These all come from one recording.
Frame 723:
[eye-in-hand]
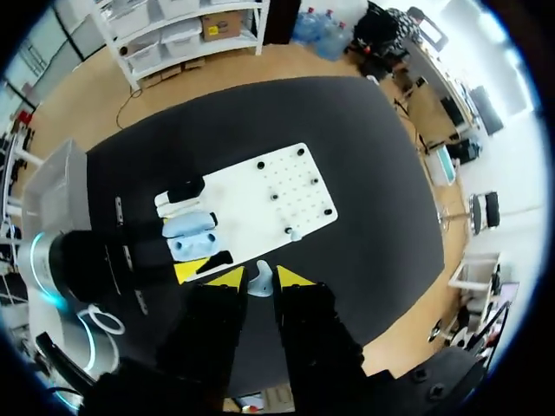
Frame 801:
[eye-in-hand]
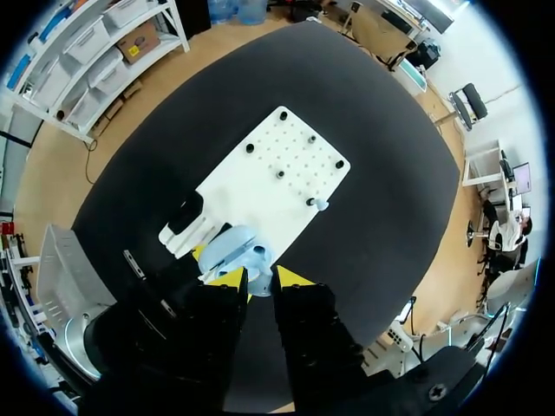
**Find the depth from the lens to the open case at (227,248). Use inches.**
4.9

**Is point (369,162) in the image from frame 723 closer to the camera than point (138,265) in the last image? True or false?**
false

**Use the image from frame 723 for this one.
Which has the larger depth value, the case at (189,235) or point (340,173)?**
point (340,173)

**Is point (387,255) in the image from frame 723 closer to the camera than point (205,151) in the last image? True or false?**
false

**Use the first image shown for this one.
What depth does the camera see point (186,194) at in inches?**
10.5

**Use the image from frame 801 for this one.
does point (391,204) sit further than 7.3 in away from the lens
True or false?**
true

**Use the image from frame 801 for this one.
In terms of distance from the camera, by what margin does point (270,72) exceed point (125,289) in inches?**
2.3

